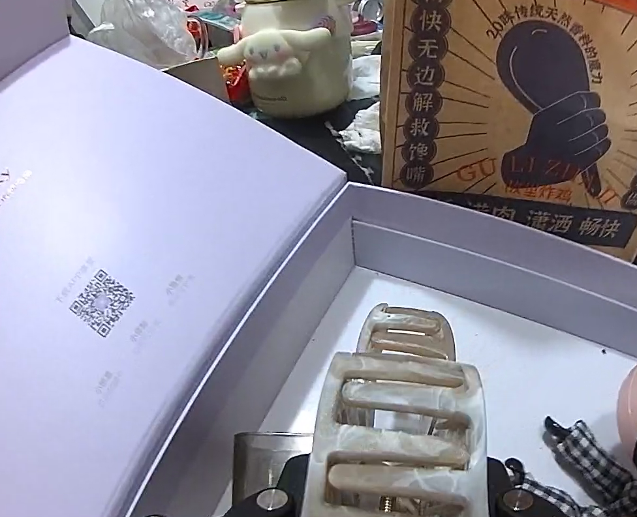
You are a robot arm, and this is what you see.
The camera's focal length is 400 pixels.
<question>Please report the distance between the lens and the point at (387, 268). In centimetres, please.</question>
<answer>20.9</answer>
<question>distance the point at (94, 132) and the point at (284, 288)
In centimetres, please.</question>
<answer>11.9</answer>
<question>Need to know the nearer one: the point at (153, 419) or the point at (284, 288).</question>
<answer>point at (153, 419)</answer>
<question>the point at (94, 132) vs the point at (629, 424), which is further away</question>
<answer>point at (94, 132)</answer>
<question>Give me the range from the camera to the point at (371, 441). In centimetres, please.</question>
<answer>6.8</answer>
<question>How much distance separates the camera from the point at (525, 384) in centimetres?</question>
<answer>15.8</answer>
